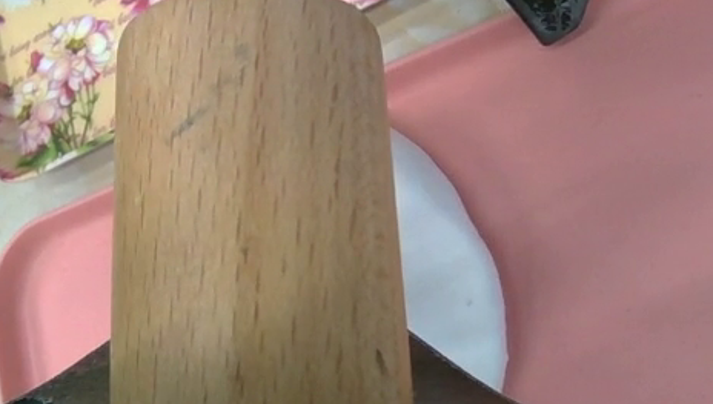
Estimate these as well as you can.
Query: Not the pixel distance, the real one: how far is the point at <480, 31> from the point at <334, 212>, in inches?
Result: Approx. 6.5 inches
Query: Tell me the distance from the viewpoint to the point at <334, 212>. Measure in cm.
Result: Approx. 7.0 centimetres
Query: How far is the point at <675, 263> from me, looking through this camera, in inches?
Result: Approx. 7.8 inches
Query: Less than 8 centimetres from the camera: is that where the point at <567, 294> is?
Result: No
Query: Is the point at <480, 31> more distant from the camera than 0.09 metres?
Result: Yes
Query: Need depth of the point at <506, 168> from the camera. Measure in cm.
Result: Approx. 21.6 centimetres
